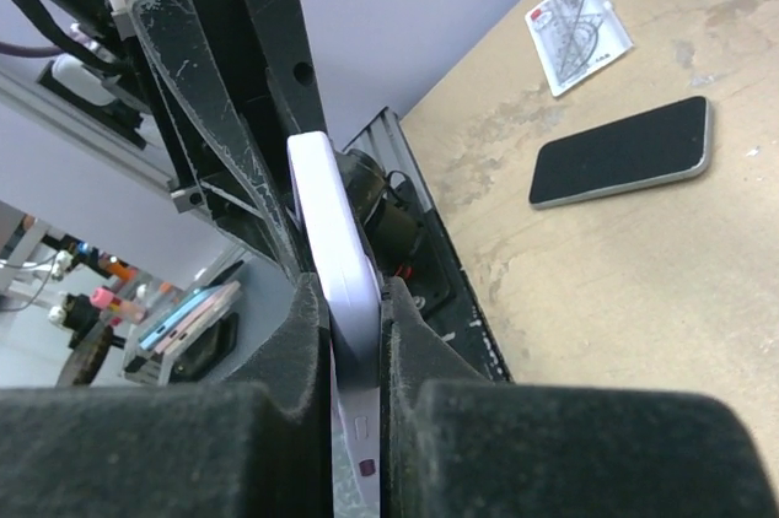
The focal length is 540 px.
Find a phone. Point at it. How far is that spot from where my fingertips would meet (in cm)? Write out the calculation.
Where the fingertips would meet: pixel (359, 286), depth ~ 15.0 cm
Phone: pixel (646, 150), depth ~ 40.5 cm
Ahead = object depth - fingertip depth = 40.5 - 15.0 = 25.5 cm
Right of the fingertips ~ 21.7 cm
Down from the fingertips ~ -7.8 cm
Straight-line distance = sqrt(ahead**2 + right**2 + down**2) = sqrt(25.5**2 + 21.7**2 + (-7.8)**2) = 34.4 cm
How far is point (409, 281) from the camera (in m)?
0.539
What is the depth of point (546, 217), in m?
0.460
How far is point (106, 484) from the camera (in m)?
0.031
